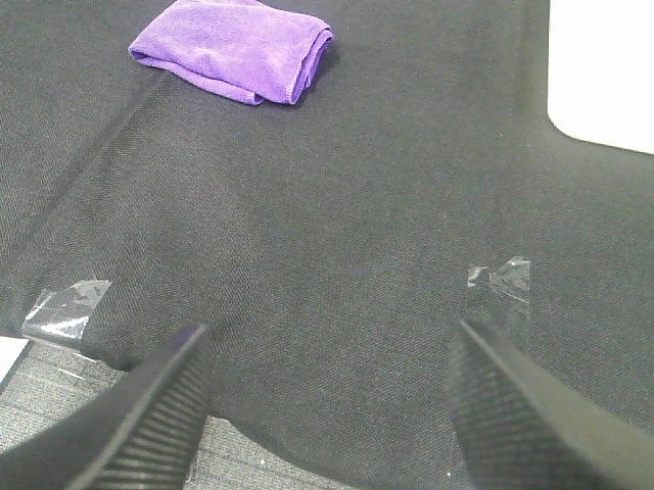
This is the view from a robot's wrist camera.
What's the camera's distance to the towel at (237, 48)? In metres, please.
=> 0.500 m
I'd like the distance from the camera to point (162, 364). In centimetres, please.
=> 9.5 cm
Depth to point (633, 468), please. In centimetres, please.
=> 6.2 cm
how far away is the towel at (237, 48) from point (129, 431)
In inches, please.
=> 18.7 in
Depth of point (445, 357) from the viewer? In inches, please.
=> 13.6 in
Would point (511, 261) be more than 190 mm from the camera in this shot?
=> yes
